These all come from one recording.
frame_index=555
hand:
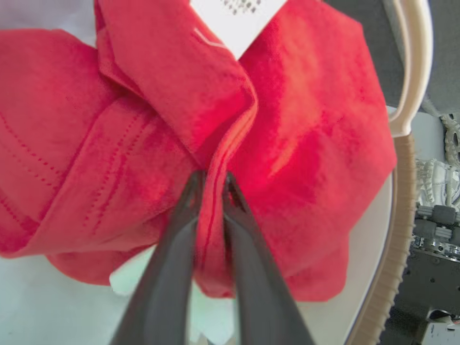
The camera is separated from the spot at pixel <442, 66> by 23 cm.
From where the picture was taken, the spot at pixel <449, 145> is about 82 cm away.
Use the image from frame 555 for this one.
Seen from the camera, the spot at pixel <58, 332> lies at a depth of 13 cm.
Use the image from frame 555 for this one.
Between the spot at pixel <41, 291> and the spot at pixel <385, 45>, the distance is 35 cm.
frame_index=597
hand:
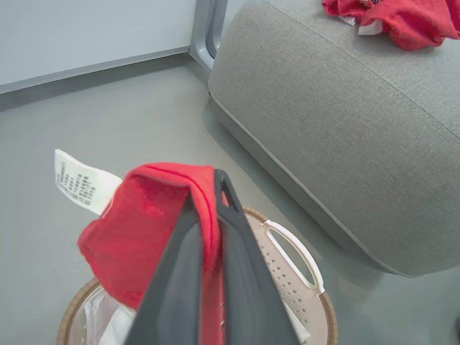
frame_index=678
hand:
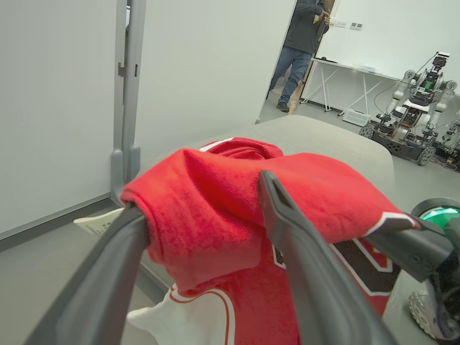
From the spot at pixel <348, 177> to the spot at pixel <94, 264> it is 16 cm.
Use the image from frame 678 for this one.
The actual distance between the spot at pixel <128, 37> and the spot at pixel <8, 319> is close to 78 cm.
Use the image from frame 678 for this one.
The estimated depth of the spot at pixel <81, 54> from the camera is 55 cm.
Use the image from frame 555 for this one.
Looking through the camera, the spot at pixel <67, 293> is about 13 cm away.
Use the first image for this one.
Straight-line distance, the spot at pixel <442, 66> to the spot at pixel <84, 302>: 36 cm.
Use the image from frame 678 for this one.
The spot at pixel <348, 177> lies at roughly 16 cm from the camera.
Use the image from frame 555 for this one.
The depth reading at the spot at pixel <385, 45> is 24 cm.
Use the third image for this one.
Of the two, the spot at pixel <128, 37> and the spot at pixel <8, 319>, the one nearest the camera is the spot at pixel <8, 319>.
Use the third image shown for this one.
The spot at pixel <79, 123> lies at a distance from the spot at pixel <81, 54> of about 18 cm.
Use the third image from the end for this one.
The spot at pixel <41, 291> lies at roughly 13 cm from the camera.
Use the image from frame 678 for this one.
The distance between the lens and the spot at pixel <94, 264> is 6 cm.
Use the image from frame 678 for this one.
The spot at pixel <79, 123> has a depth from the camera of 62 cm.
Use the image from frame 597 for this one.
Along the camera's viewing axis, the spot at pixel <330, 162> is 41 cm out.
